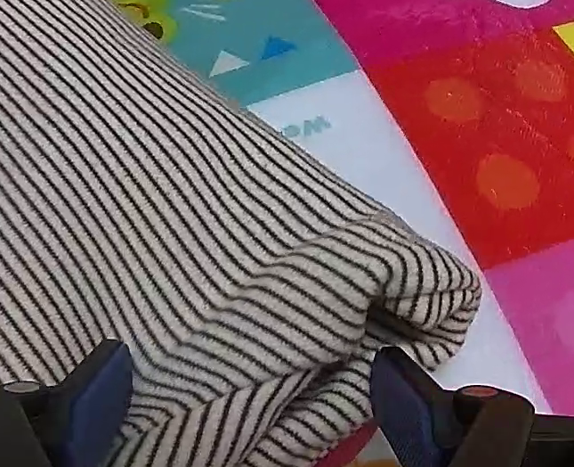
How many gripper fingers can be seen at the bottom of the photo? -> Two
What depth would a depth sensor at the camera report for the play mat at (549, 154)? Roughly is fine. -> 0.23 meters.
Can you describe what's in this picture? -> A cream cloth with dark stripes lies partly folded on a colorful patterned surface, with dark gripper fingers at the bottom edge.
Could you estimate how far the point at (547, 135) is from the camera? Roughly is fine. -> 0.24 meters.
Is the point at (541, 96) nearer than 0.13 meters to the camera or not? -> No.
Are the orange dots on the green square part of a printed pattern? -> The orange dots are on a red square, not green.
